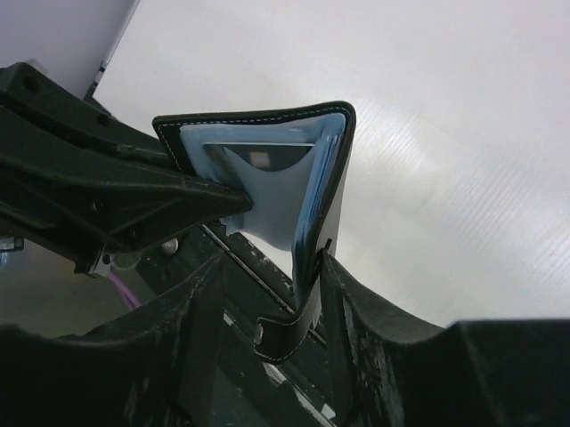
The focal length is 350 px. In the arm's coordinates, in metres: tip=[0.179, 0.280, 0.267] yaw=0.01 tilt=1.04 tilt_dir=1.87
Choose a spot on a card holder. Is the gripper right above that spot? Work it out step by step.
Card holder: pixel (230, 149)
Where the gripper would land: (387, 253)
Gap right in the picture ≈ -0.021 m
Gap up in the picture ≈ 0.051 m
Picture right, in the arm's axes = (cos(yaw), sin(yaw)) = (cos(0.01), sin(0.01)) = (1.000, 0.010)
Picture up, in the arm's axes = (-sin(yaw), cos(yaw)) = (-0.010, 1.000)
Move = gap right · picture right + gap up · picture up = -0.021 · (1.000, 0.010) + 0.051 · (-0.010, 1.000) = (-0.022, 0.051) m
Target = tip + move = (0.179, 0.280) + (-0.022, 0.051) = (0.157, 0.331) m
Distance to move = √((-0.022)² + 0.051²) = 0.056 m
Lined up (within 0.02 m)? 0.056 ≥ 0.02, so no
